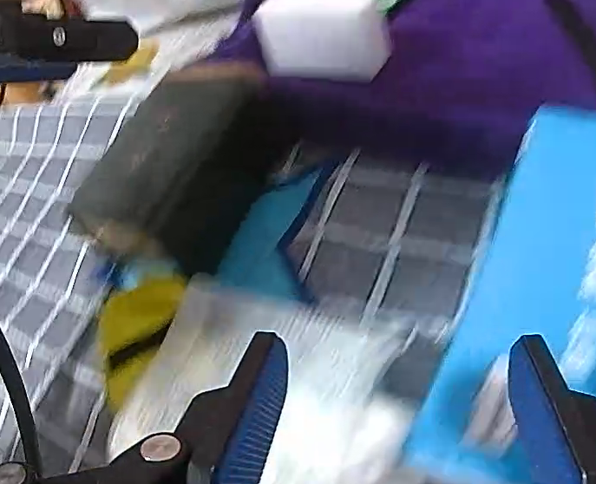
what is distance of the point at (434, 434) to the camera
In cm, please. Around 15.0 cm.
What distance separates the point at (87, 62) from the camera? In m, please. Looks like 0.193 m.
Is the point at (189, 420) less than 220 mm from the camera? yes
